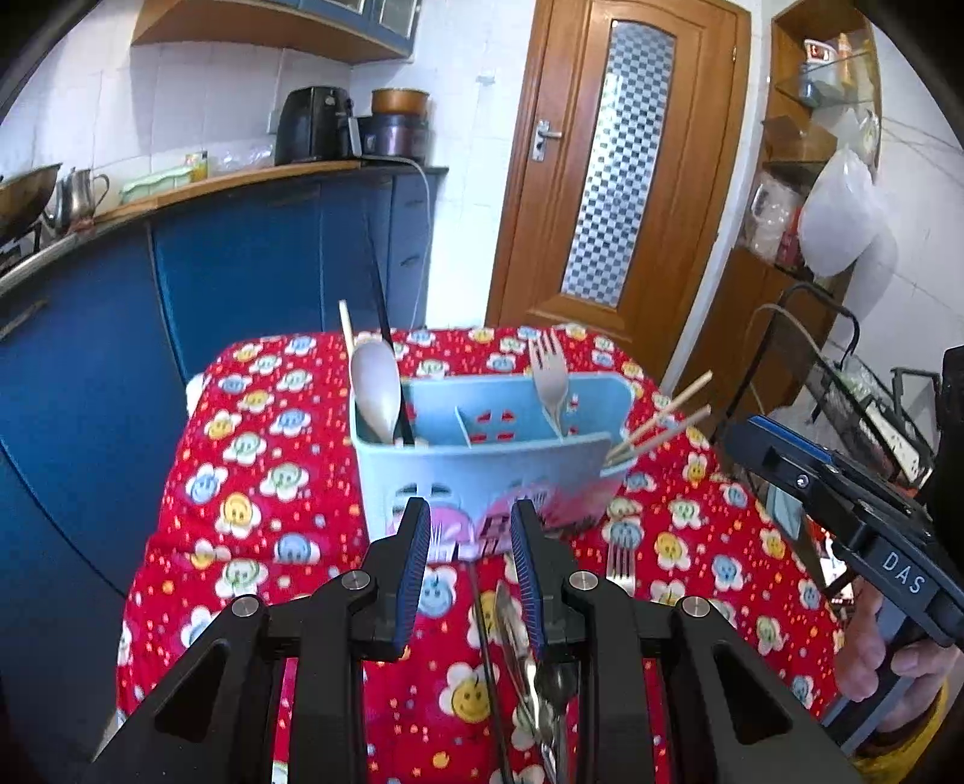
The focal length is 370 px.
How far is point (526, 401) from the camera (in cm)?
26.0
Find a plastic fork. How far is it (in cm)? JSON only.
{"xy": [550, 371], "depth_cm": 25.0}
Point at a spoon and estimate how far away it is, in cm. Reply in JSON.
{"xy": [373, 368], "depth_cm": 20.4}
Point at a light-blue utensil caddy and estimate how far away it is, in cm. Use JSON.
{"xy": [493, 450], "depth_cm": 18.7}
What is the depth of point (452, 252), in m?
1.53
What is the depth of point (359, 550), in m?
0.26
